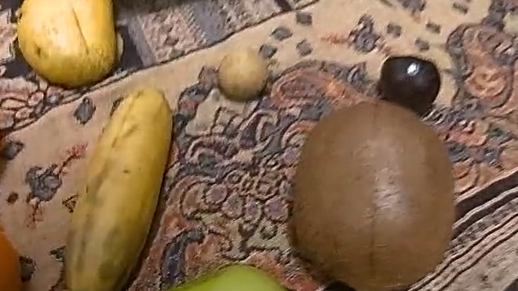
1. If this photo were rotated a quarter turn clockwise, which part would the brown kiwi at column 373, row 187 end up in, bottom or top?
Bottom
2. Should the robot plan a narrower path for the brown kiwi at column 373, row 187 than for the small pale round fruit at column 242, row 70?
No
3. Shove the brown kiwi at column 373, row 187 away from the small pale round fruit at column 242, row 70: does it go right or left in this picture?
Right
